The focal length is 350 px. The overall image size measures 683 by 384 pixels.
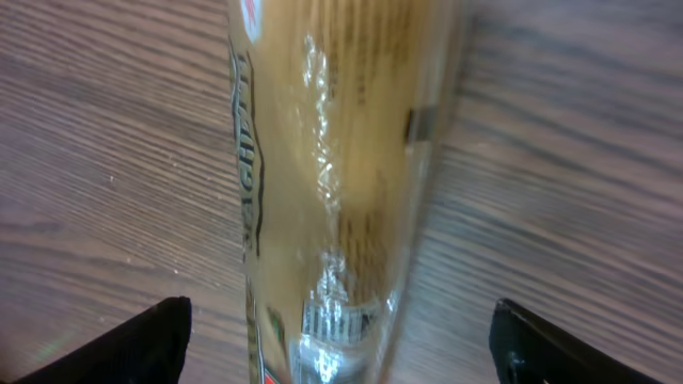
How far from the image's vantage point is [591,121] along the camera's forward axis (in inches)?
4.38

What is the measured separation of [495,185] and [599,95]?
0.042m

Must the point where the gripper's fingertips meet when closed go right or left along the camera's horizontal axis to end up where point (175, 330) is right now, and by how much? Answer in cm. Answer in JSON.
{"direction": "left", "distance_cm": 4.1}

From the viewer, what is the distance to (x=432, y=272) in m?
0.146

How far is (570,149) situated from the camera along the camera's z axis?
116mm

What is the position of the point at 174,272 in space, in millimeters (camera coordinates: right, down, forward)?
(-91, 46, 192)

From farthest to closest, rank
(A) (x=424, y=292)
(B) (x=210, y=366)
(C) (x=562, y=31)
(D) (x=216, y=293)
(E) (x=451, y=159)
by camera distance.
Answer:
(B) (x=210, y=366)
(D) (x=216, y=293)
(A) (x=424, y=292)
(E) (x=451, y=159)
(C) (x=562, y=31)

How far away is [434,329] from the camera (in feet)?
0.512

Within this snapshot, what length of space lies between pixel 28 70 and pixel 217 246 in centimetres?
12.8

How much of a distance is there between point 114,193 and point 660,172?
9.27 inches

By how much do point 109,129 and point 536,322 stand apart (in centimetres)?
19.2

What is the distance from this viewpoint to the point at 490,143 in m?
0.122

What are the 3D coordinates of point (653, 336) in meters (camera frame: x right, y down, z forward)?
(0.119, 0.055, 0.130)

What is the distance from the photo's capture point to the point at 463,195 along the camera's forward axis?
0.131m

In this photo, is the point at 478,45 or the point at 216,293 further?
the point at 216,293

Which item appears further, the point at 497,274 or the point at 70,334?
the point at 70,334

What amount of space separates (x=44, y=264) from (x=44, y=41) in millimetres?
145

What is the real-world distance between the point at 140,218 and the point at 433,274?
0.153 meters

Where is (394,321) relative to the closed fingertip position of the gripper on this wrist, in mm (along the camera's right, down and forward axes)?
(26, 26, 66)

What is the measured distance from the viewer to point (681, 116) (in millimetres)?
104

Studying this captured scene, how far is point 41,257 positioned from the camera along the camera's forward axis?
0.223m

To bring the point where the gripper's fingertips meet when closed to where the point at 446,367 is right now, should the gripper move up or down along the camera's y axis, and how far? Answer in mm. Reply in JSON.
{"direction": "down", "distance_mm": 48}

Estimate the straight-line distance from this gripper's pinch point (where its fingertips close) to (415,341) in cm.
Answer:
8.4

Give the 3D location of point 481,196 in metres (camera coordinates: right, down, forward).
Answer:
(0.054, 0.002, 0.130)

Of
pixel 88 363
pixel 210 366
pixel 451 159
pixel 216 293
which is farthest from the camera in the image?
pixel 210 366

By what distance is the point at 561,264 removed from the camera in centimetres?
13.0

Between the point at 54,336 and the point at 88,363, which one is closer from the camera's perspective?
the point at 88,363
